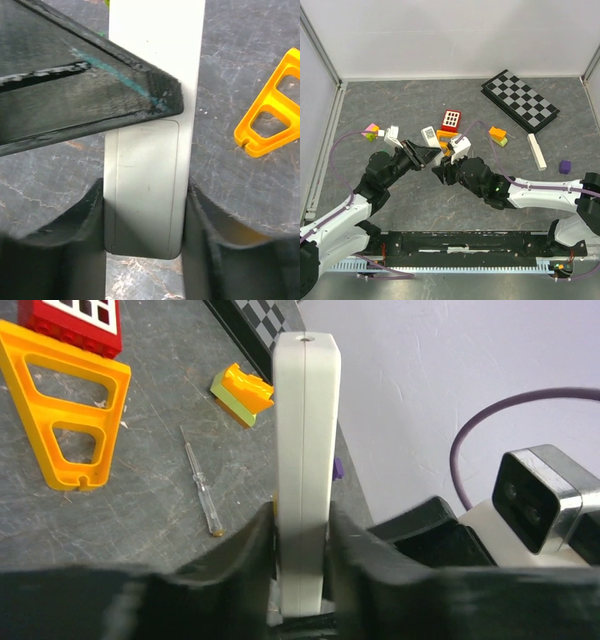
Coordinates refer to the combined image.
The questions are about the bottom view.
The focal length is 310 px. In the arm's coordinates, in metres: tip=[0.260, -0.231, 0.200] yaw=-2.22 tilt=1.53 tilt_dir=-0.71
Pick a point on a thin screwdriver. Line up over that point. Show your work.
Thin screwdriver: at (201, 491)
Where the gripper would land: (103, 575)
Gap right in the picture ≈ 0.067 m
Gap up in the picture ≈ 0.109 m
Picture right, in the arm's axes = (cos(yaw), sin(yaw)) = (cos(-2.22), sin(-2.22)) = (-0.605, -0.797)
Picture up, in the arm's axes = (-sin(yaw), cos(yaw)) = (0.797, -0.605)
Move = gap right * picture right + gap up * picture up = 0.067 * (-0.605, -0.797) + 0.109 * (0.797, -0.605) = (0.046, -0.119) m
Target = tip + move = (0.260, -0.231) + (0.046, -0.119) = (0.306, -0.350) m
Distance to move = sqrt(0.046^2 + (-0.119)^2) = 0.128 m
Lined up to begin with (within 0.02 m)? 0.128 >= 0.02, so no
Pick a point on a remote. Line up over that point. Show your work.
Remote: at (305, 442)
Where the gripper would land: (103, 575)
Gap right in the picture ≈ -0.047 m, ignoring height (the point only appears right of the landing spot because of the viewpoint)
Gap up in the picture ≈ -0.006 m, ignoring height (the point only appears above the landing spot because of the viewpoint)
Picture right, in the arm's axes = (cos(yaw), sin(yaw)) = (cos(-2.22), sin(-2.22)) = (-0.605, -0.797)
Picture up, in the arm's axes = (-sin(yaw), cos(yaw)) = (0.797, -0.605)
Move = gap right * picture right + gap up * picture up = -0.047 * (-0.605, -0.797) + (-0.006) * (0.797, -0.605) = (0.024, 0.041) m
Target = tip + move = (0.260, -0.231) + (0.024, 0.041) = (0.284, -0.190) m
Distance to move = sqrt(0.024^2 + 0.041^2) = 0.048 m
Lined up to begin with (within 0.02 m)? 0.048 >= 0.02, so no
